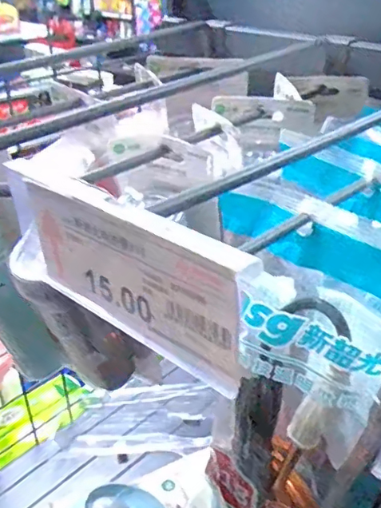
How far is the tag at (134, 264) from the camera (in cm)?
16.7
